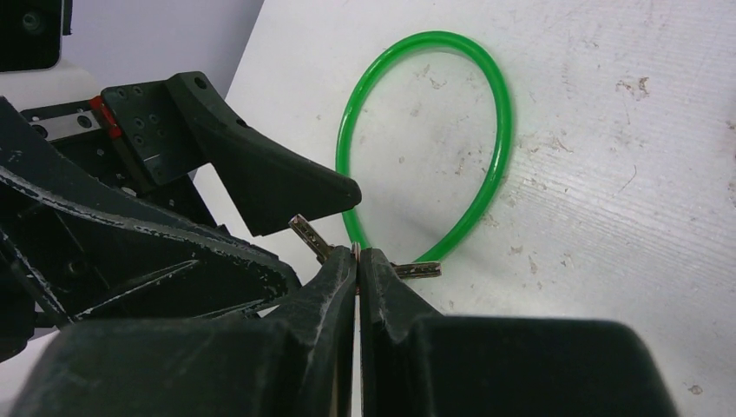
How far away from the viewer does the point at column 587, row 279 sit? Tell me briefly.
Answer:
Looks like 25.0 cm.
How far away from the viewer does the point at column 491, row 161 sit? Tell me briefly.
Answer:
Looks like 29.5 cm.
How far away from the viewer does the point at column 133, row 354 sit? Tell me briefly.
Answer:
Looks like 3.2 cm.
